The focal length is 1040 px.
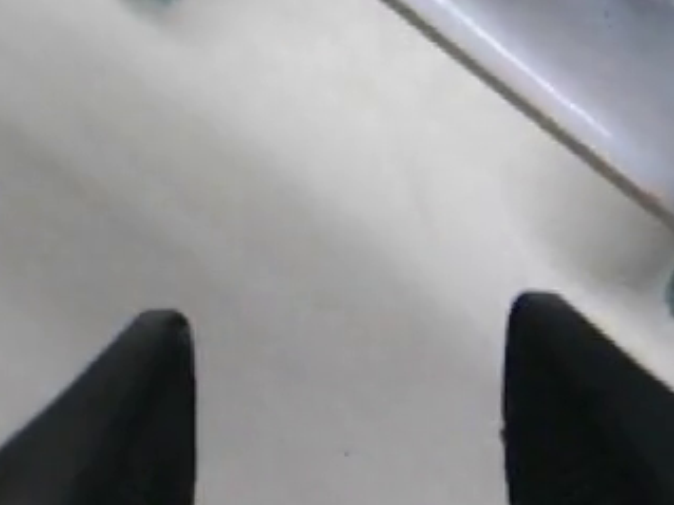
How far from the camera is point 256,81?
0.592 feet

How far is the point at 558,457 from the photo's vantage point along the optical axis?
10.0 cm

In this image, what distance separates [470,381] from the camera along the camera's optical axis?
0.667 feet

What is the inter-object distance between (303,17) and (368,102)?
0.064ft

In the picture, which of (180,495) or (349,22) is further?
(349,22)

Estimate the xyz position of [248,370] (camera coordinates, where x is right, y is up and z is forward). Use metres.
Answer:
(-0.016, -0.021, 0.194)

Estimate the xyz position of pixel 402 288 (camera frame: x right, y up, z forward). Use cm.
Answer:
(1.2, -0.7, 19.6)

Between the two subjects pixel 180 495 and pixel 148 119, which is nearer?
pixel 180 495

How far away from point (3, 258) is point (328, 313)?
59 millimetres

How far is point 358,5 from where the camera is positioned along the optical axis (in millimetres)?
180

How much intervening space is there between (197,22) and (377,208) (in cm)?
4.7

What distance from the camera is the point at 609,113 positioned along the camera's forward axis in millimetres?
194

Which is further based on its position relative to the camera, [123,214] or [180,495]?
[123,214]

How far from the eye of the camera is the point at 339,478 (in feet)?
0.67

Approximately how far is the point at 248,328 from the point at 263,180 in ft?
0.09

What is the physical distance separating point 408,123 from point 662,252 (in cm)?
5.7

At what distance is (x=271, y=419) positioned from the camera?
197mm

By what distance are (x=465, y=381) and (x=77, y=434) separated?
0.408 feet

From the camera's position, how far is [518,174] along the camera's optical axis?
0.640 ft

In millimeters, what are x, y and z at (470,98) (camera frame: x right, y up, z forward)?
(24, 28, 189)

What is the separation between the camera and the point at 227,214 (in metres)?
0.19
